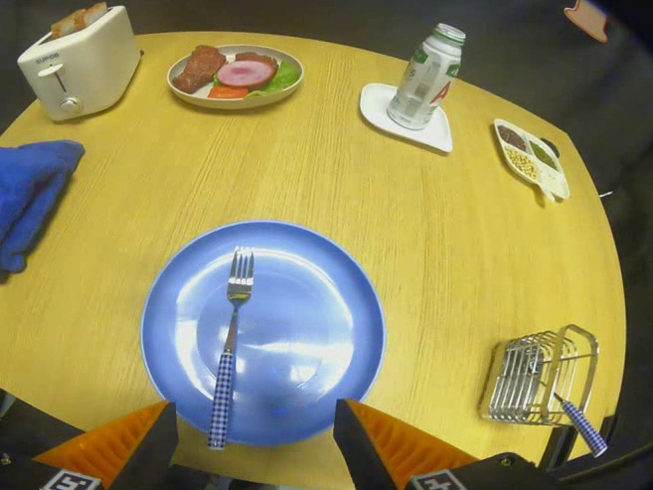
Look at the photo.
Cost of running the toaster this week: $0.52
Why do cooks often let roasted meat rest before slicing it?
Resting helps the meat hold on to its juices when it is cut.
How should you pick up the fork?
Grip its checkered handle gently.
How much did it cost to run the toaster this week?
It cost $0.52 to run the toaster this week.
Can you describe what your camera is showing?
A wooden table is set with a blue plate holding a fork, a white toaster with bread, a plate of food, a can on a white dish, a small divided tray, a wire rack and a blue cloth, with orange gripper fingers at the bottom edge.
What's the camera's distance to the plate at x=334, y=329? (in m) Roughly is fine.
0.12 m
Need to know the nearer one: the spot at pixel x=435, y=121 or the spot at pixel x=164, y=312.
The spot at pixel x=164, y=312
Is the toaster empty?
No, there is bread sticking out of the top of it.
